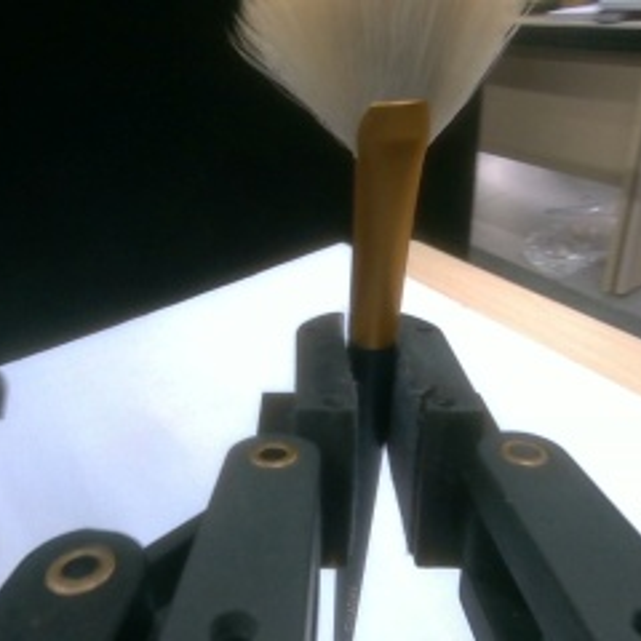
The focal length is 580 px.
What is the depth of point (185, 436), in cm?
43.0
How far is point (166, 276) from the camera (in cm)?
124.5
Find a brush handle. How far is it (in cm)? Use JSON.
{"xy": [399, 121], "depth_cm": 7.5}
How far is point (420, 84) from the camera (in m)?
0.07
